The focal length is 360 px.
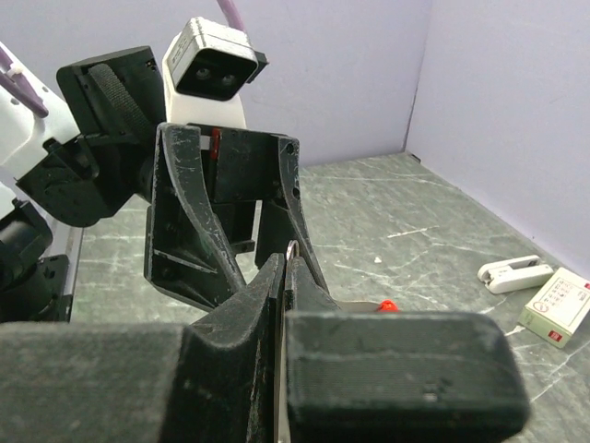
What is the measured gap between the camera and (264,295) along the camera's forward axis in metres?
0.098

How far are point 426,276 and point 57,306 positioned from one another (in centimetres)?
51.0

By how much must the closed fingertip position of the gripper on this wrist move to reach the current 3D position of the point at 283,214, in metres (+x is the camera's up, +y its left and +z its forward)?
(0.020, 0.010, 0.103)

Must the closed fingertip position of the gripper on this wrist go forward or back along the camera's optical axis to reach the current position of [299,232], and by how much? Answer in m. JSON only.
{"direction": "forward", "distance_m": 0.096}

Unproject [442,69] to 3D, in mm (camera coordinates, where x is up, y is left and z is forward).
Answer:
(316, -297, 762)

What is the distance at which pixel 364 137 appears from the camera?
0.866 metres

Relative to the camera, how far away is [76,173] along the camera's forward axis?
0.935 feet

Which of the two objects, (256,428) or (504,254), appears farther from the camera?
(504,254)

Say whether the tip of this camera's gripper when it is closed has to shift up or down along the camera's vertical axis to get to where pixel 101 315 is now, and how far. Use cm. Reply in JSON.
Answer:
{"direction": "down", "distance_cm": 10.8}

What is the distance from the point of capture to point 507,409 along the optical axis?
0.029 metres

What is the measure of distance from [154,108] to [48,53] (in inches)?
17.53

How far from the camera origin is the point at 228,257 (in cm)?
19.9

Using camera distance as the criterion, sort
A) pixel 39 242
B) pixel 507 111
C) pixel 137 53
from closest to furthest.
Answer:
pixel 137 53, pixel 39 242, pixel 507 111

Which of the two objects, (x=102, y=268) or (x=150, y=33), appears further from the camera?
(x=150, y=33)

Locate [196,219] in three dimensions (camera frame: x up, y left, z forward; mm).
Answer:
(0, 58, 200)

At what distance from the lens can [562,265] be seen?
1.939 feet

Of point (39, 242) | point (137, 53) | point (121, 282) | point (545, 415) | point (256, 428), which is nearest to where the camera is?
point (256, 428)

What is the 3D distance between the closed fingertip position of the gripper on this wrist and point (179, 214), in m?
0.103

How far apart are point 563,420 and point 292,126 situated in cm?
64.4

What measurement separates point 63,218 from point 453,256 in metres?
0.529

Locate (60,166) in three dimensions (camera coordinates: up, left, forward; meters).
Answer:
(0.041, 0.191, 0.283)

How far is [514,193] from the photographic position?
661mm

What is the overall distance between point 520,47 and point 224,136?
23.30 inches

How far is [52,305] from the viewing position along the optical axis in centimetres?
45.7

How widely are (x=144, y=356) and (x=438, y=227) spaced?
0.667 m

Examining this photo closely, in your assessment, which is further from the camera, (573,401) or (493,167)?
(493,167)

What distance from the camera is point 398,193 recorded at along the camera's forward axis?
0.738 metres
